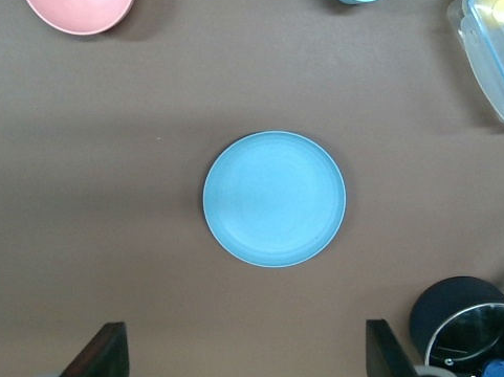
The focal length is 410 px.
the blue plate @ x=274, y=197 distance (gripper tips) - 0.426 m
